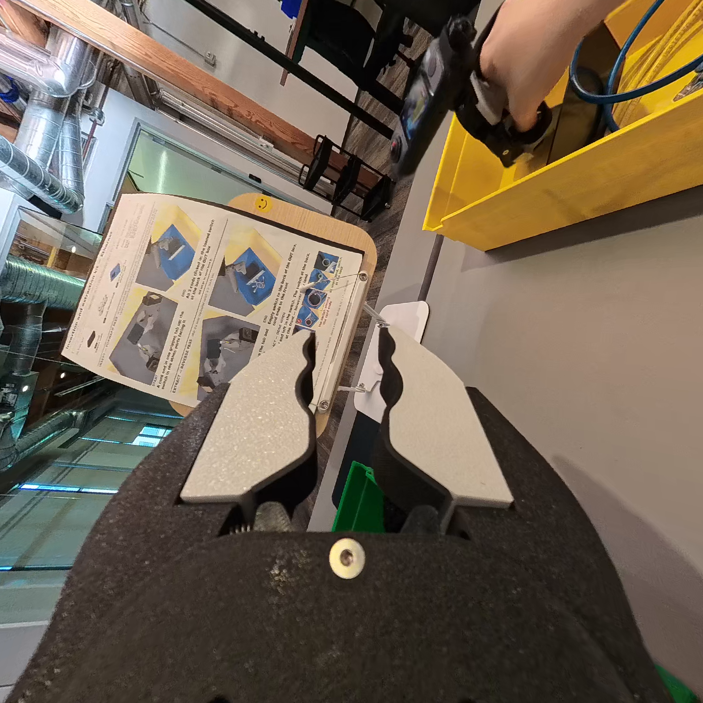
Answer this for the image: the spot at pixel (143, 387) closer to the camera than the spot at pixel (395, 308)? Yes
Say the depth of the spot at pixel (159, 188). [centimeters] The camera is 388.5 cm from the spot at pixel (159, 188).
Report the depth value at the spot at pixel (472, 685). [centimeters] It's roughly 3.8 cm from the lens.
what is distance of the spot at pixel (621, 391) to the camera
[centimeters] 24.2 cm from the camera.
